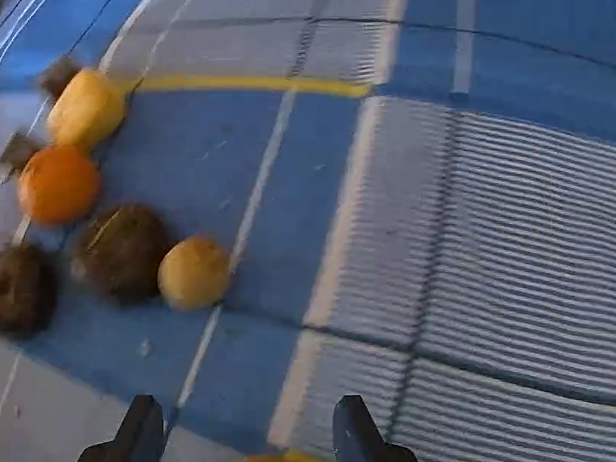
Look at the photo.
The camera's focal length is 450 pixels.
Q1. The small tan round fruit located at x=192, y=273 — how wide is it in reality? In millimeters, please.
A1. 27 mm

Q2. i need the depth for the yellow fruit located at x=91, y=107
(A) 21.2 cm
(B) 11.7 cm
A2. (A)

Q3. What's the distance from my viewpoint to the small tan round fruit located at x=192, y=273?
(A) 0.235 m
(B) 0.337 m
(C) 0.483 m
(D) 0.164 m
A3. (D)

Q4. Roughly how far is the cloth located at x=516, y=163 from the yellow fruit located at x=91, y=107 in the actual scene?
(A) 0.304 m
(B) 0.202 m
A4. (B)

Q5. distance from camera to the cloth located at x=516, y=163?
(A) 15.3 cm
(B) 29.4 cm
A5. (A)

